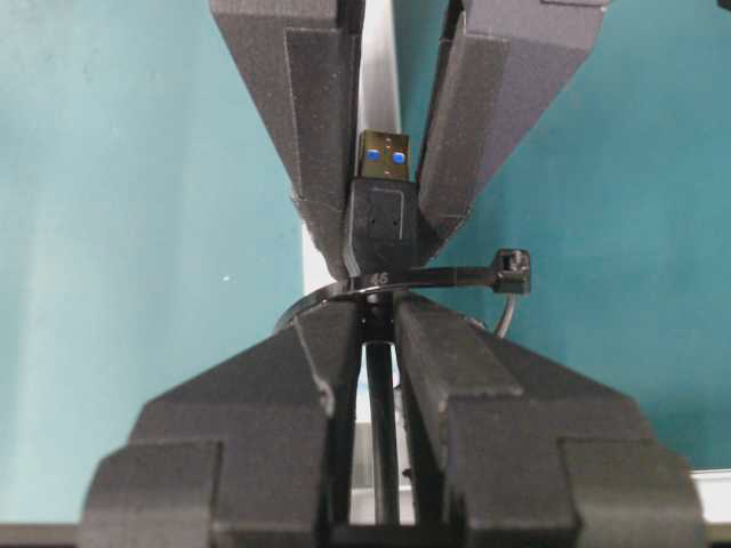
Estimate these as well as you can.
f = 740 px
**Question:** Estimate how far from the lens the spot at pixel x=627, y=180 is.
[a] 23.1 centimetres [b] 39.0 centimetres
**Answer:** [a] 23.1 centimetres

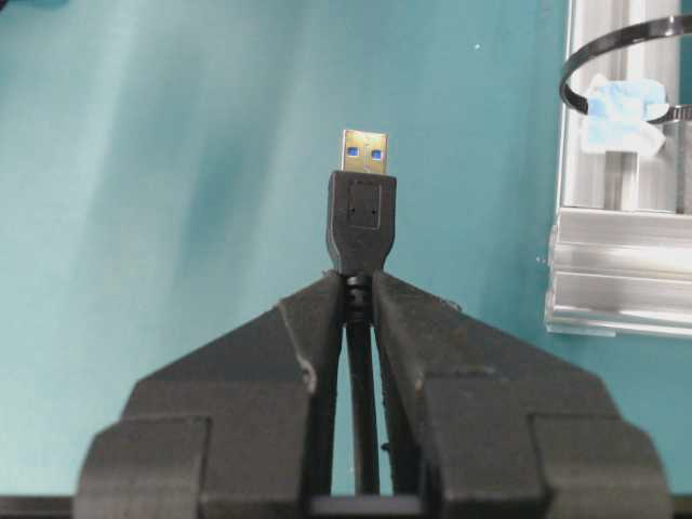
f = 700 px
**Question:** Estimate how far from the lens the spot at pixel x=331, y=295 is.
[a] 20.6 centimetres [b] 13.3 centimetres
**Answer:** [b] 13.3 centimetres

